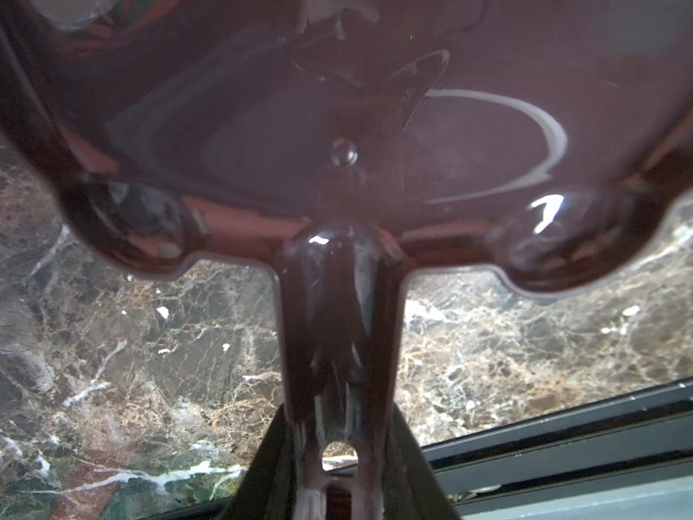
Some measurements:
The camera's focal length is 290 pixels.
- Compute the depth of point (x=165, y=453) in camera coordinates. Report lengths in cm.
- 19.9 centimeters
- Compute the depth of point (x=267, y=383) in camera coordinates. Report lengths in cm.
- 16.4 centimeters
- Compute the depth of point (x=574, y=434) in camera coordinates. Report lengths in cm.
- 15.5 centimeters
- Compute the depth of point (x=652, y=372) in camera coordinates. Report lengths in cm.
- 13.5 centimeters
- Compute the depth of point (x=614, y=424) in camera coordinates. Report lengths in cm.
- 15.0 centimeters
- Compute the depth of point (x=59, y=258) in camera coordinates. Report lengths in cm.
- 14.7 centimeters
